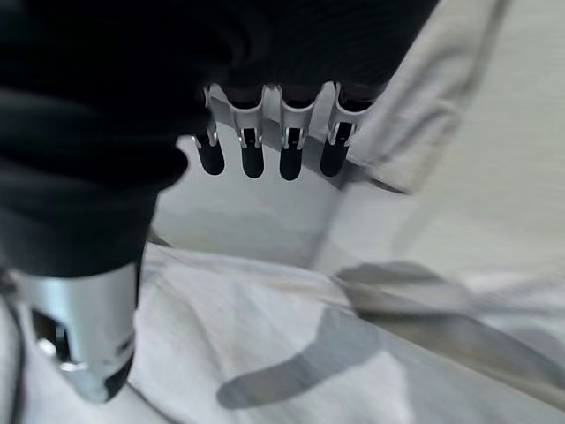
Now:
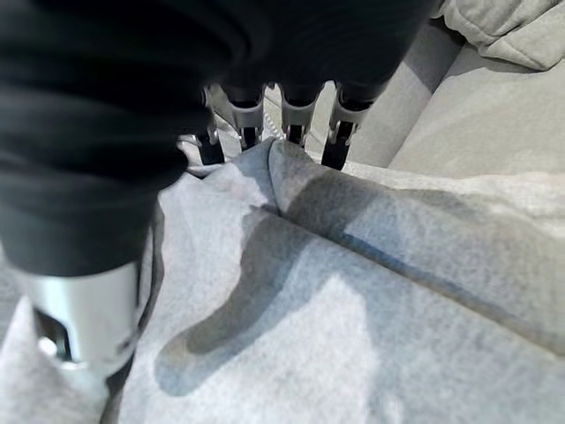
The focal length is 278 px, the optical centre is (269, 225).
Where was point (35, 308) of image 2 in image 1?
on the gripper
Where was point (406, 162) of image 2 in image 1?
[324, 258]
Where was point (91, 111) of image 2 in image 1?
on the gripper
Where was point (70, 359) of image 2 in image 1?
on the gripper
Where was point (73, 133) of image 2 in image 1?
on the gripper
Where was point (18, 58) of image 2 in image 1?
on the gripper
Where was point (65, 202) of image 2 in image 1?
on the gripper
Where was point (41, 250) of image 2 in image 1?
on the gripper
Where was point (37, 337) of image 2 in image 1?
on the gripper
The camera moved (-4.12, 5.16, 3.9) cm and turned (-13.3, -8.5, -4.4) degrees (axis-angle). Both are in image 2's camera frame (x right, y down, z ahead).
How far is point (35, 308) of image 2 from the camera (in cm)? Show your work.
In image 1: it moves with the camera, so can't triangulate
Depth ≈ 6.1 cm
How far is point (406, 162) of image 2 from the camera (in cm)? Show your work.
In image 1: (324, 258)
Lens distortion: small
Without the rotation = (324, 258) rotated by (13.3, 8.5, 4.4) degrees = (368, 199)
Parallax in x = 368 - 406 = -38 px
Pixels from centre = 368 - 269 = 99 px
Depth = (focal length × move right - pixels from centre × move ahead) / parallax = (278 × (-4.12) - 99 × 3.9) / (-38) = (-1145.36 - 386.1) / (-38) = -1531.46 / (-38) = 40.3 cm
